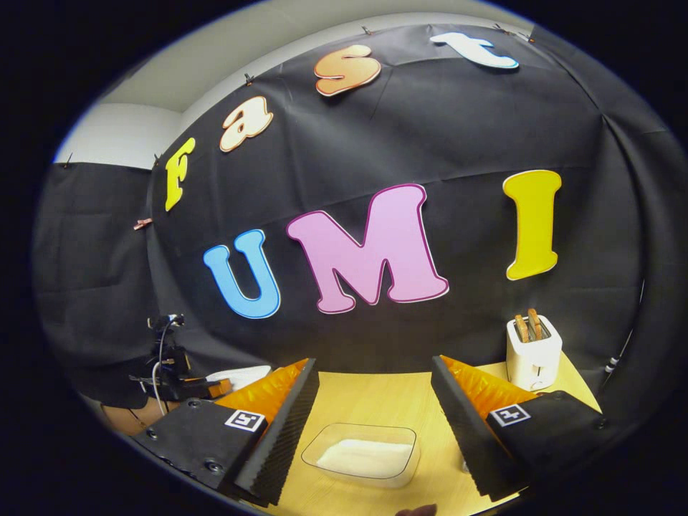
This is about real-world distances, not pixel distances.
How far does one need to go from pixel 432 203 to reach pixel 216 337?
0.982 metres

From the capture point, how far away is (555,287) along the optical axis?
1.371 ft

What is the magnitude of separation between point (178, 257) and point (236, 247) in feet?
1.303

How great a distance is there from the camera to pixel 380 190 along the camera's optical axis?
1.610 feet

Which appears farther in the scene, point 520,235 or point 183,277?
point 183,277

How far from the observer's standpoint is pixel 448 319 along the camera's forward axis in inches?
21.51

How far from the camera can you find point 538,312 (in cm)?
45.8

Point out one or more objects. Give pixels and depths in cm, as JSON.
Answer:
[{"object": "wooden table", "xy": [372, 400], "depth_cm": 57.3}, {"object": "white toaster", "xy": [534, 352], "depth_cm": 33.3}]

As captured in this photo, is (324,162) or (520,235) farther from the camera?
(324,162)

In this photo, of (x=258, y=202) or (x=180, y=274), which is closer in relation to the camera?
(x=258, y=202)

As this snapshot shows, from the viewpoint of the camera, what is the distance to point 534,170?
1.137ft

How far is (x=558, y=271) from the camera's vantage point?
0.402 m

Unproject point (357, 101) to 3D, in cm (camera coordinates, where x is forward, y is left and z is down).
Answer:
(45.8, -2.2, -45.5)

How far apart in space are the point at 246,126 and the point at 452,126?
620 mm

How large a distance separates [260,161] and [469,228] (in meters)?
0.597

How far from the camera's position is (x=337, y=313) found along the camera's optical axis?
2.042ft

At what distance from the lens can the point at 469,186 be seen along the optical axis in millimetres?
423

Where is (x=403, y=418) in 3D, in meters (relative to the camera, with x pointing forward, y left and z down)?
(0.448, -0.144, 0.480)
